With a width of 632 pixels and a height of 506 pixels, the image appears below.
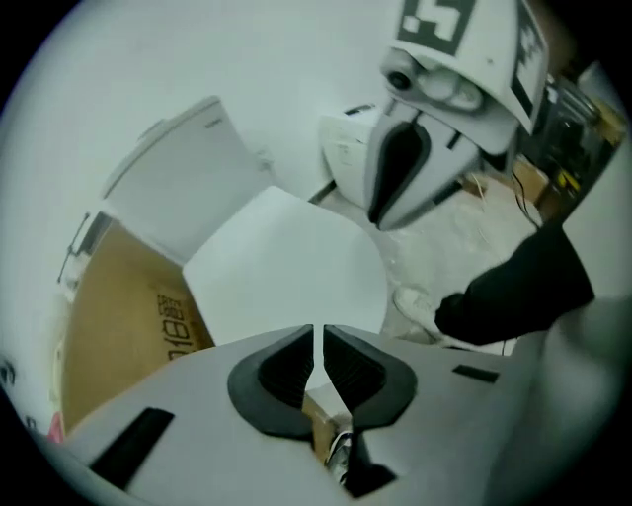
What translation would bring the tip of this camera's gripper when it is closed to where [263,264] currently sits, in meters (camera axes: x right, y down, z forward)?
(-0.126, -0.028, 0.200)

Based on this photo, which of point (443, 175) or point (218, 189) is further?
point (218, 189)

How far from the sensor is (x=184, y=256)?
33.7 centimetres

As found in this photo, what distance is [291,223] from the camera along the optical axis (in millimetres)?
341

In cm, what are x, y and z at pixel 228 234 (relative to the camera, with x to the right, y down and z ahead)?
(-23.8, -4.8, 36.2)

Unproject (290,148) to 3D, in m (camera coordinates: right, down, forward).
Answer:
(-0.137, -0.524, 0.656)

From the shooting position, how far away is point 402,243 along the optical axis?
73.8cm

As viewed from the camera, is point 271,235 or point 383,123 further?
point 271,235

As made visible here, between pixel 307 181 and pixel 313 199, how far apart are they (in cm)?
13.1

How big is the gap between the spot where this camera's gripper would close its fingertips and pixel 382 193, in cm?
11.8

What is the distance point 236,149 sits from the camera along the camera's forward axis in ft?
1.05

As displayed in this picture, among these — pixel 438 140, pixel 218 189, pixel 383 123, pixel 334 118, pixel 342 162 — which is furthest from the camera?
pixel 342 162

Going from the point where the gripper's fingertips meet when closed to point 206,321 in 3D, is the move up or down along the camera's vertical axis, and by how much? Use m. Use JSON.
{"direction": "down", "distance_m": 0.090}

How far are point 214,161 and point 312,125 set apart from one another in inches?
24.62

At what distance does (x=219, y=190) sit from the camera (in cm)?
34.2

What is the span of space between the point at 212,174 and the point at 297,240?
28.5cm

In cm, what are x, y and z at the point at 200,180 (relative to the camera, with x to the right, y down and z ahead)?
(-29.2, -18.1, 29.5)

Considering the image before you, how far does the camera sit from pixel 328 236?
0.31 meters

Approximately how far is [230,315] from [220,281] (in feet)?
0.28

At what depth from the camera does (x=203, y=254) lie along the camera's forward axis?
1.127 ft

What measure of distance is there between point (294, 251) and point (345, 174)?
2.344 ft

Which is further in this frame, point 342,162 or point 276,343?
point 342,162

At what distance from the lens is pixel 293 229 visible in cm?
33.3

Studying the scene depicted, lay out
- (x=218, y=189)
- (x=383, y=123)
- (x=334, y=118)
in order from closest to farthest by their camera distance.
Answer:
(x=383, y=123)
(x=218, y=189)
(x=334, y=118)

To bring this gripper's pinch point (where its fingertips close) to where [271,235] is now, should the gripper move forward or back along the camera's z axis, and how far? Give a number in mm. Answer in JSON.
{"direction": "forward", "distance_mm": 227}

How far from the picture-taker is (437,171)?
7.5cm

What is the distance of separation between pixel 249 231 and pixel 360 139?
65.3 centimetres
